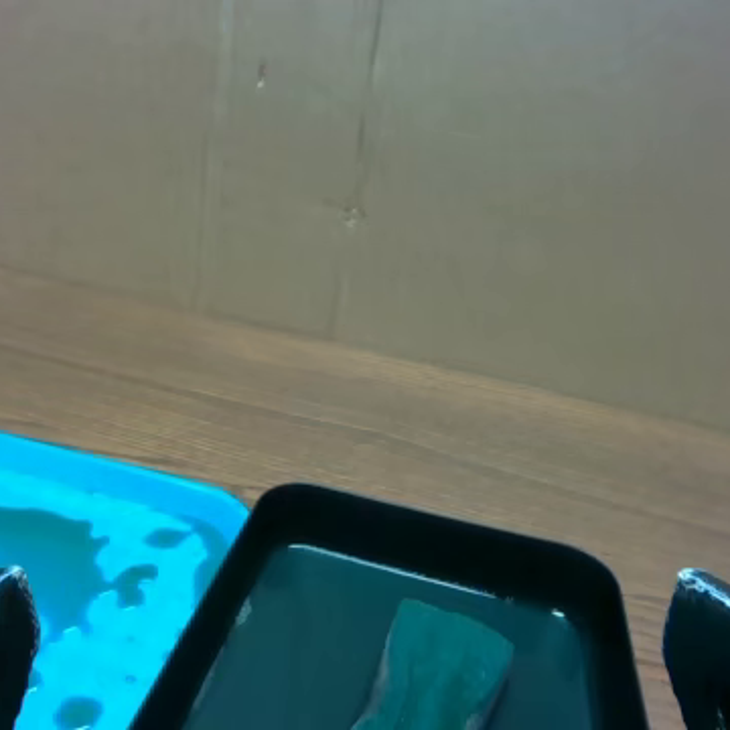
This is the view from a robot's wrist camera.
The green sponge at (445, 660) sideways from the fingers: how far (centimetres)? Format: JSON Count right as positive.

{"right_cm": 4.1}

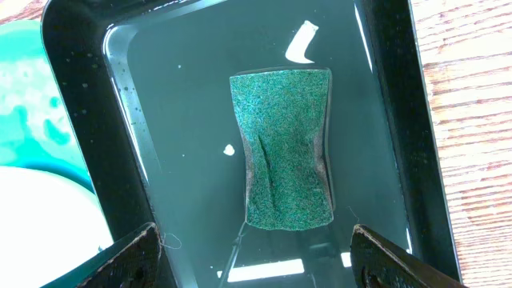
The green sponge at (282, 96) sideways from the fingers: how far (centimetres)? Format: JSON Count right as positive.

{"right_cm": 1.5}

